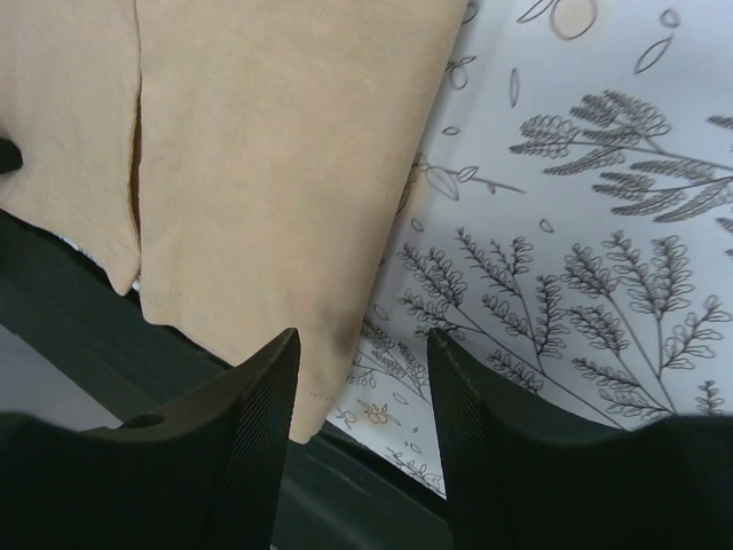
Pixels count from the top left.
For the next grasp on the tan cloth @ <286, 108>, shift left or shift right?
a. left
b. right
a
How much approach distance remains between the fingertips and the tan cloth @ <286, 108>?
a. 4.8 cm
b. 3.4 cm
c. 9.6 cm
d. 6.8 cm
a
